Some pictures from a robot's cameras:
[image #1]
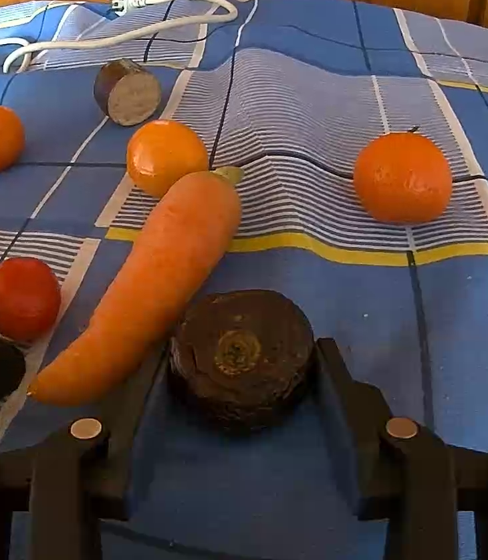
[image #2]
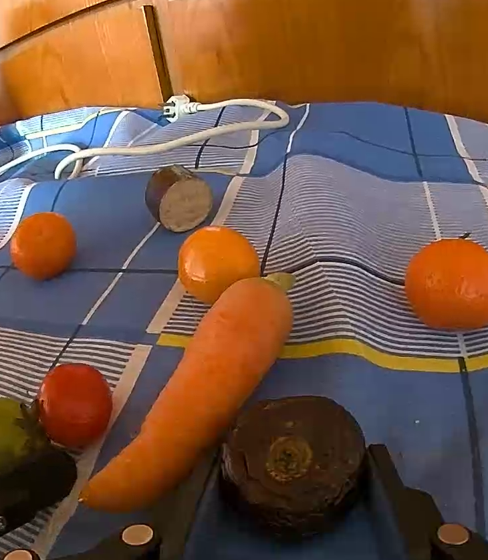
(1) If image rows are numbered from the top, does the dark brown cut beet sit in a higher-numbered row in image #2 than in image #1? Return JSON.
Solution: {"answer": "yes"}
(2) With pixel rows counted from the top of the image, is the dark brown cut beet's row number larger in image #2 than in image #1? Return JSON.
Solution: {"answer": "yes"}
